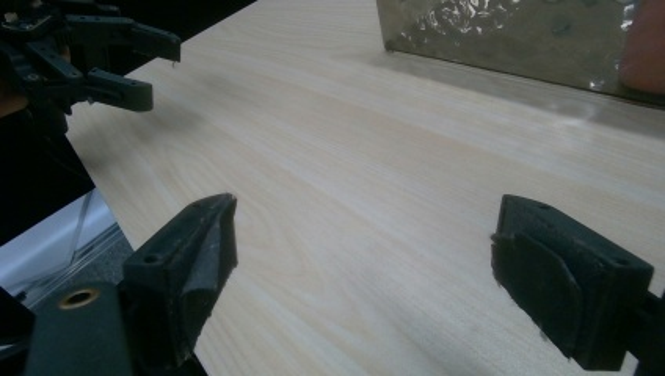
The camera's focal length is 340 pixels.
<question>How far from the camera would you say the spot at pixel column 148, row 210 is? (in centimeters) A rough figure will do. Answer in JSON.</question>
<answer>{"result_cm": 25}</answer>
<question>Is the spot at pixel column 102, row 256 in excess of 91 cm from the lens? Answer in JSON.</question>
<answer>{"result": true}</answer>
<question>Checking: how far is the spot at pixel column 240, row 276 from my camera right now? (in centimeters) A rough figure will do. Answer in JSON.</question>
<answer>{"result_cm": 19}</answer>
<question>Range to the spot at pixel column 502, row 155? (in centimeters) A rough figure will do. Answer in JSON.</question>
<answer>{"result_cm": 20}</answer>
